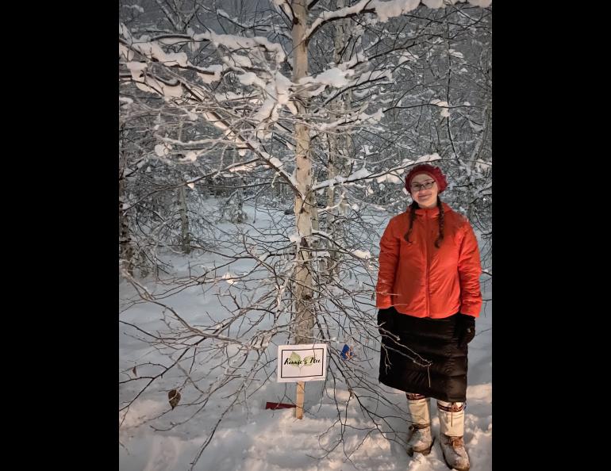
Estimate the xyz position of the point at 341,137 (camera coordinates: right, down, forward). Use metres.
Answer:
(0.35, -0.95, 2.98)

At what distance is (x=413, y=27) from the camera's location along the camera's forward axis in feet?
7.85

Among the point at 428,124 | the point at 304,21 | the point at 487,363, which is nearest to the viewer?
the point at 304,21

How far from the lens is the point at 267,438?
1.91m

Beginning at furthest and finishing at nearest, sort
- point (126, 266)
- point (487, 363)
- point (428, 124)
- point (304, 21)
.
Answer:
point (428, 124) → point (487, 363) → point (304, 21) → point (126, 266)

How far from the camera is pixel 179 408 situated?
2.09 metres

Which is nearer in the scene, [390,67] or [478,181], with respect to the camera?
[390,67]

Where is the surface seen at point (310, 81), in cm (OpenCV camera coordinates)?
(2, -73, 145)

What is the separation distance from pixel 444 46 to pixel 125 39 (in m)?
2.26

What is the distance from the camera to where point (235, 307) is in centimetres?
298

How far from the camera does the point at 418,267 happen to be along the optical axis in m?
1.71

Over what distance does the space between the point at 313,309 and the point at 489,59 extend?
2.53 metres

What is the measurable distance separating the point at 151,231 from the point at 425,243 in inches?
72.1

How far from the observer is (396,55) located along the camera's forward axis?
2316mm

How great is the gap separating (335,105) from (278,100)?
41.8 inches

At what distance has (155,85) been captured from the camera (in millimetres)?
1368

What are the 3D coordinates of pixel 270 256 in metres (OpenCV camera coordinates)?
(-0.22, 0.13, 1.89)

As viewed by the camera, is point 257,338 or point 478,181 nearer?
point 257,338

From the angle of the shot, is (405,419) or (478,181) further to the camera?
(478,181)

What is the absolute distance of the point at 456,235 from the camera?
1.65 meters

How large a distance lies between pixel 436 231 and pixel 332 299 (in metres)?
0.70

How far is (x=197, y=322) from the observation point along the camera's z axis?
2.34 metres

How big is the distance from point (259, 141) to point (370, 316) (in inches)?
47.7
